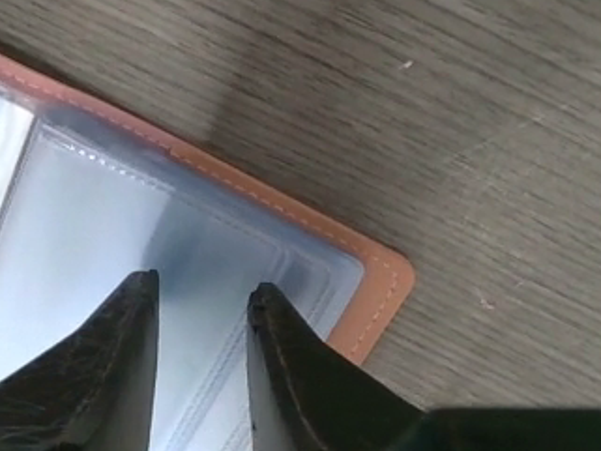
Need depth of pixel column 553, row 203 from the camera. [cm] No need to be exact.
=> 15 centimeters.
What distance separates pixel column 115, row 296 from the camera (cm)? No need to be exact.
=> Roughly 13 centimeters.
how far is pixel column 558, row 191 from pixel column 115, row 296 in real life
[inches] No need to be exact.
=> Best guess: 3 inches.
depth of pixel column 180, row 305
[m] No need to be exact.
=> Its depth is about 0.16 meters.
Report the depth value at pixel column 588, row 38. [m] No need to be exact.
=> It's 0.14 meters away.
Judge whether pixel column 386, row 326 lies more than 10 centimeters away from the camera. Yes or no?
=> yes
